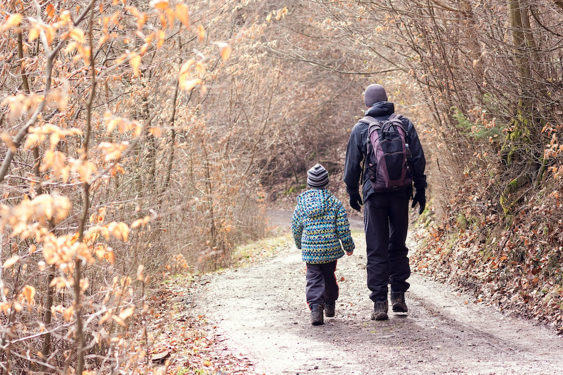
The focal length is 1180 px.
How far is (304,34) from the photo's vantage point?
2936 cm

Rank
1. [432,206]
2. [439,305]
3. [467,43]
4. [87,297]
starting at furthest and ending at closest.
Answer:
[432,206]
[467,43]
[439,305]
[87,297]

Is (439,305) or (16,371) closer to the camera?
(16,371)

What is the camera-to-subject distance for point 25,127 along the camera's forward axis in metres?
6.03

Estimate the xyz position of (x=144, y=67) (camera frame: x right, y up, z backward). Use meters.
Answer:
(-0.78, 0.69, -6.73)

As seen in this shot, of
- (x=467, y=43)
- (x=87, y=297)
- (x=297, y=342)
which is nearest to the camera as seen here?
(x=87, y=297)

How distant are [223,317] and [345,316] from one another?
5.75 ft

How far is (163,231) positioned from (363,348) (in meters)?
7.53

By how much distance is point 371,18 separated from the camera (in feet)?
66.3

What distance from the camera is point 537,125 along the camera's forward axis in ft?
51.5

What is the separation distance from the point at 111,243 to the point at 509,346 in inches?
159

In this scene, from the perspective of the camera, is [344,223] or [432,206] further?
[432,206]

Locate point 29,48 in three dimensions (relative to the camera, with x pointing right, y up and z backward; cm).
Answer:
(-234, 129, -1095)

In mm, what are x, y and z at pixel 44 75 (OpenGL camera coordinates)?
(-1830, 868, -9109)

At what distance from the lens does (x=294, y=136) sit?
63844 mm

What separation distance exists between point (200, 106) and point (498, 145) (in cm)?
924

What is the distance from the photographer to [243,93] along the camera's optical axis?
102 feet

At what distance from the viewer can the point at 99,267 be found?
11203 millimetres

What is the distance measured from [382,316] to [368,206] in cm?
124

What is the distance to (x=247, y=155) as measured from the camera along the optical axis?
39.0m

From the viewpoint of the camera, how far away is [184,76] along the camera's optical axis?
5.44 meters

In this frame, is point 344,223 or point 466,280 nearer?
point 344,223

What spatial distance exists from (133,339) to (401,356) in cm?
279
